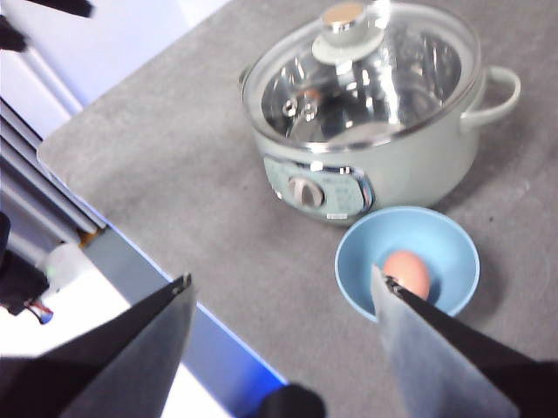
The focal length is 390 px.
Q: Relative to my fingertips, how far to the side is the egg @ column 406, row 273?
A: 109 mm right
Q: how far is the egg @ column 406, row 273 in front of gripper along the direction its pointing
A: 193 mm
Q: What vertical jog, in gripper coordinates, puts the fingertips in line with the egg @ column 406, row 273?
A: 111 mm down
